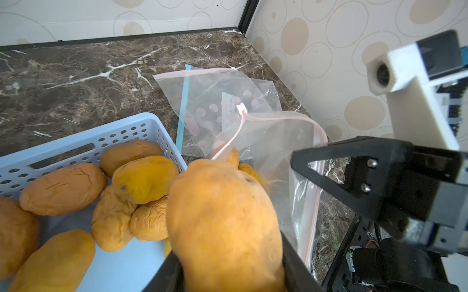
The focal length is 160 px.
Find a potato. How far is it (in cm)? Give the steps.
Location: (67, 190)
Edges: (56, 170), (70, 212)
Size in pixels = sqrt((70 - 56)**2 + (212 - 170)**2) = 44 px
Physical size ~ 5.6 cm
Depth = focal length * physical size / size in pixels = 160 * 5.6 / 44 = 20.4 cm
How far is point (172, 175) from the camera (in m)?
0.242
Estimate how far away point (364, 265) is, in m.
0.336
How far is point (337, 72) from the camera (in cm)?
52.9
